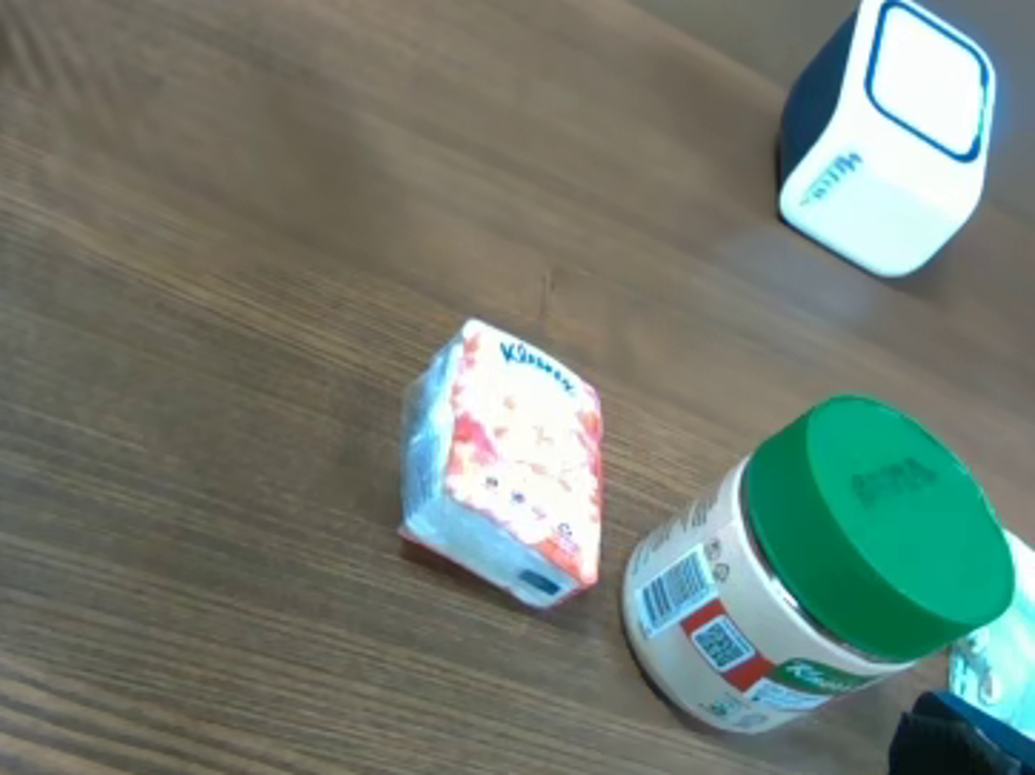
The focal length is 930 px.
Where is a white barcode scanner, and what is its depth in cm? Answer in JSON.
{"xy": [890, 104], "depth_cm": 45.3}
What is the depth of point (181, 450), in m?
0.25
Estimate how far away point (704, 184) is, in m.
0.47
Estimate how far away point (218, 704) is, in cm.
21.7
